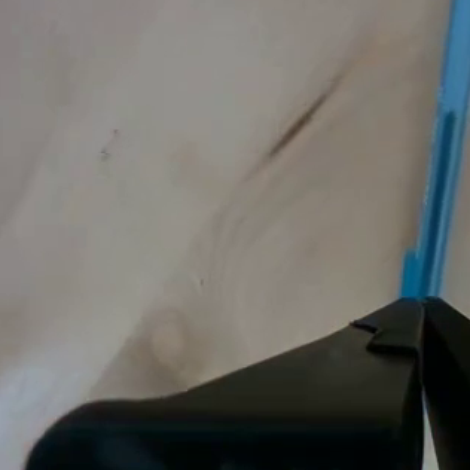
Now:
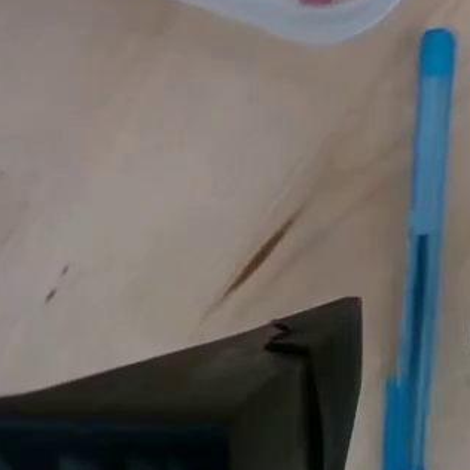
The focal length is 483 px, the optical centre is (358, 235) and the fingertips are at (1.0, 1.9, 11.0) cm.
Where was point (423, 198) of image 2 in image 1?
[452, 79]
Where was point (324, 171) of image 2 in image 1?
[363, 42]
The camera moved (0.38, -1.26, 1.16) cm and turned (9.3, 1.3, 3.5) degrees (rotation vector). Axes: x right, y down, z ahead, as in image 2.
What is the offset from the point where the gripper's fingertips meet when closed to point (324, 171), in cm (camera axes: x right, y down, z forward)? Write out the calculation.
In image 1: (363, 42)
Lens distortion: small
Without the rotation = (363, 42) rotated by (-9.3, -1.3, -3.5) degrees = (343, 128)
Disparity in y = 128 - 171 = -43 px
Pixels from centre = 128 - 235 = -107 px
Depth = (focal length × move down - pixels from centre × move ahead) / disparity = (483 × (-1.26) - (-107) × 1.16) / (-43) = (-608.58 - (-124.12)) / (-43) = -484.46 / (-43) = 11.3 cm
Right of the camera = (x - centre x) × depth / focal length = (324 - 358) × 11.3 / 483 = -0.8 cm
Down from the camera = (y - centre y) × depth / focal length = (171 - 235) × 11.3 / 483 = -1.5 cm
Offset = (right, down, depth) - fingertips = (-0.8, -1.5, 11.3) - (1.0, 1.9, 11.0) = (-1.8, -3.4, 0.3) cm
Is that point where the fingertips would close? no
